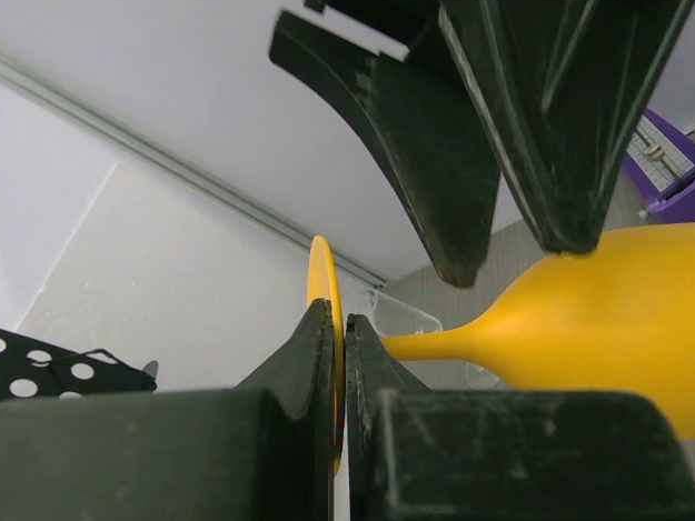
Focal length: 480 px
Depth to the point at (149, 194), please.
~84.7 centimetres
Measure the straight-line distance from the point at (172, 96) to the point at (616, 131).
~77.3 centimetres
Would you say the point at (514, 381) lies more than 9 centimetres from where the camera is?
yes
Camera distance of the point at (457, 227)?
~17.3 centimetres
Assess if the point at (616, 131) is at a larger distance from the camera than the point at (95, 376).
no
